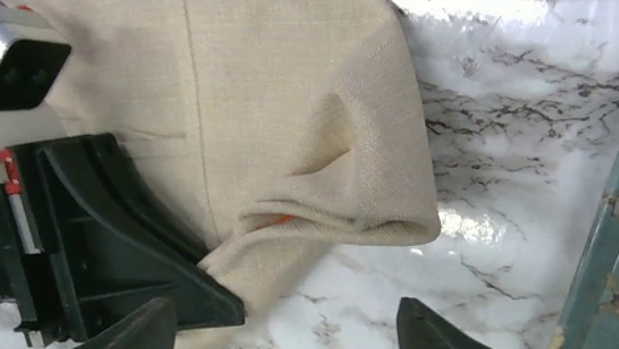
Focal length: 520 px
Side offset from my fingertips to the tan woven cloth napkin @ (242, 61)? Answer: left: 0.02 meters
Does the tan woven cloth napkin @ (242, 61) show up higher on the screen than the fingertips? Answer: yes
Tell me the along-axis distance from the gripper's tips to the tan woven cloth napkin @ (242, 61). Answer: 0.14 meters
